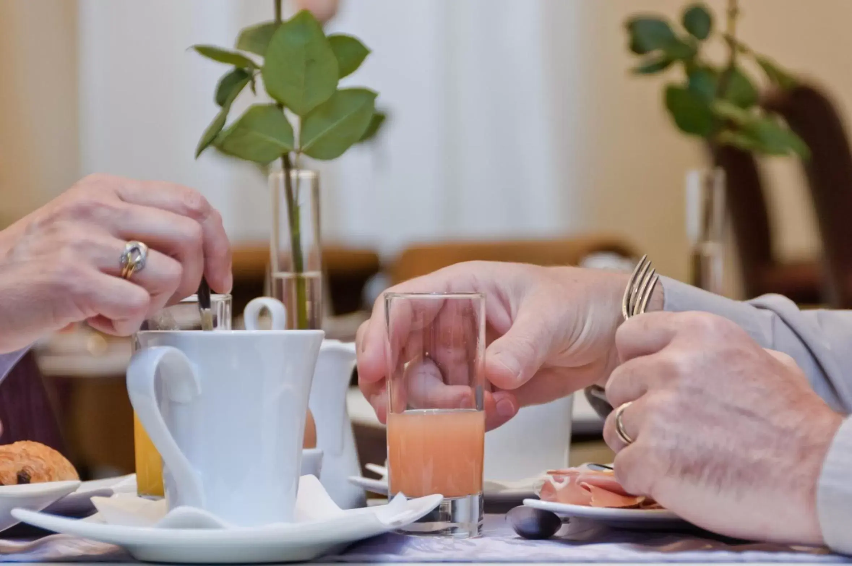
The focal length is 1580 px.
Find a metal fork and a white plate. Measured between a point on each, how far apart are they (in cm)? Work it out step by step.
Metal fork: pixel (628, 310), depth: about 83.8 cm
White plate: pixel (487, 489), depth: about 91.3 cm
Offset in the image plane: about 12.7 cm
Depth offset = 91.3 - 83.8 = 7.5 cm
Straight-line distance = sqrt(offset in the image plane^2 + depth offset^2) = sqrt(12.7^2 + 7.5^2) = 14.7 cm
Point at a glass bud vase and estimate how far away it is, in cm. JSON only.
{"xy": [296, 246], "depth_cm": 99.8}
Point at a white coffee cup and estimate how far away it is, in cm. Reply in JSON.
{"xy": [227, 416], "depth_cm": 73.5}
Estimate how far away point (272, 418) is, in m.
0.743
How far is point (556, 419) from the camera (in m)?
1.009
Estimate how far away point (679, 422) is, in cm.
75.3
